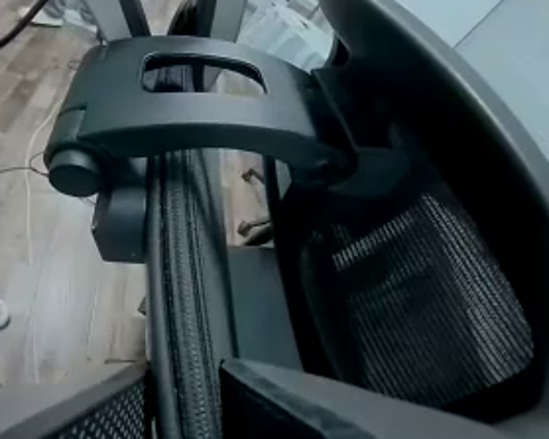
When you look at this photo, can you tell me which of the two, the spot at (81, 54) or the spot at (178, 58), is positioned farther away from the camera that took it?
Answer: The spot at (81, 54)
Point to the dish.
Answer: I can't spot any dish.
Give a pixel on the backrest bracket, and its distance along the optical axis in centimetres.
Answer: (185, 119), 10.8 cm
